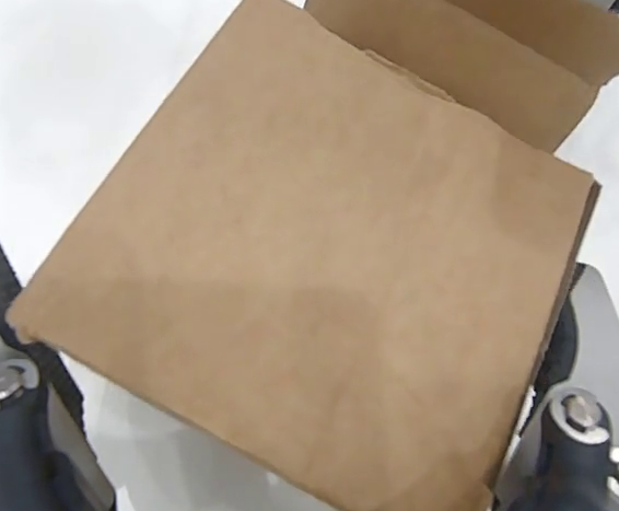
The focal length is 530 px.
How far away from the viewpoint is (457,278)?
9.2 cm

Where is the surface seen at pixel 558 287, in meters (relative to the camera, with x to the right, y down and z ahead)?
(0.046, 0.006, 0.097)

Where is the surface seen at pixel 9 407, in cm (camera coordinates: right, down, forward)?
(-4.6, 2.3, 7.8)

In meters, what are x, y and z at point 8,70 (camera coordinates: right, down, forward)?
(-0.105, -0.064, 0.177)

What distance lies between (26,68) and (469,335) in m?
0.173

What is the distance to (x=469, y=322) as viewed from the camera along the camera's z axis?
9.2 cm

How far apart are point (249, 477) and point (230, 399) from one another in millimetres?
77

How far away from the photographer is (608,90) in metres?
0.221

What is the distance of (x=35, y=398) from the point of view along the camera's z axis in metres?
0.080

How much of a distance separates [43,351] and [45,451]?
0.060 feet

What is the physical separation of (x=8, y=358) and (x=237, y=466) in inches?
3.28

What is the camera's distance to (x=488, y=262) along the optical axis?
94 millimetres

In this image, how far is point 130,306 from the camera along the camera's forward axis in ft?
0.268

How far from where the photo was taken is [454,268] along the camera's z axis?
0.092 m

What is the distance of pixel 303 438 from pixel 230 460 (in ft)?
0.242

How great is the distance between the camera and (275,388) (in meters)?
0.085

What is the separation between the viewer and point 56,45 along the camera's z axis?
0.183 metres
